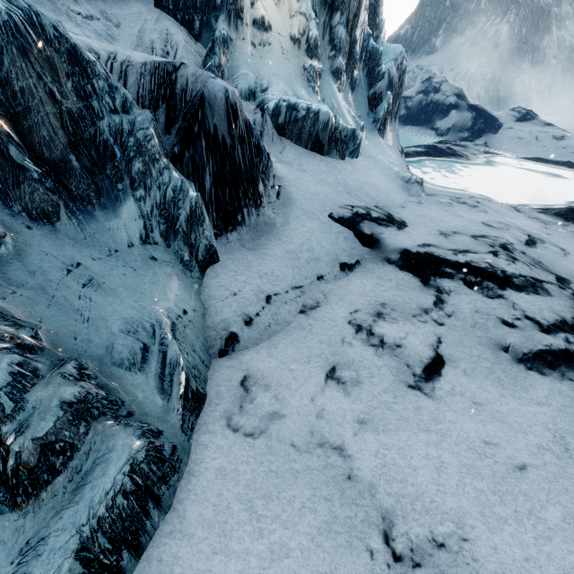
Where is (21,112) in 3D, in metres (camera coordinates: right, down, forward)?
(-3.03, -1.99, 3.27)

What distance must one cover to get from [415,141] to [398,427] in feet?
221

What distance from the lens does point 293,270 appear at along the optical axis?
609 centimetres

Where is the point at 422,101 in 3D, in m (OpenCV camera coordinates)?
(18.04, -24.58, 38.09)

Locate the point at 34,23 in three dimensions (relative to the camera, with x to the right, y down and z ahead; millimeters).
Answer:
(-2940, -3065, 3342)

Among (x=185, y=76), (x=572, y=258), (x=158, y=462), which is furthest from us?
(x=572, y=258)

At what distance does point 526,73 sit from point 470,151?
63.4 metres

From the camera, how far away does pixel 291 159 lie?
30.9 ft

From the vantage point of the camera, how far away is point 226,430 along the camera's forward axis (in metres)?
3.46

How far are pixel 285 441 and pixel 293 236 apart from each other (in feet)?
15.0

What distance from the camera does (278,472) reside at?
318 centimetres

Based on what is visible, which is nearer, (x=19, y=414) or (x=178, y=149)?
(x=19, y=414)

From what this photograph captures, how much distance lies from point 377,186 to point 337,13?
8389 millimetres

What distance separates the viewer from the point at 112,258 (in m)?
3.73

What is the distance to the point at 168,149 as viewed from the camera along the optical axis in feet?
16.9

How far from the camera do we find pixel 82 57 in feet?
12.4

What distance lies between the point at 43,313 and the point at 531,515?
18.0 feet

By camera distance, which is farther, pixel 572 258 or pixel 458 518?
pixel 572 258

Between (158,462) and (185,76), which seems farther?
(185,76)

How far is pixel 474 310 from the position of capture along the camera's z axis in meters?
5.56

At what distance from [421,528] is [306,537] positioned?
3.81 ft

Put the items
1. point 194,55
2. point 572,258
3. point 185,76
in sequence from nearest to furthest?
point 185,76 → point 572,258 → point 194,55

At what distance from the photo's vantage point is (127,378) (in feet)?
9.93
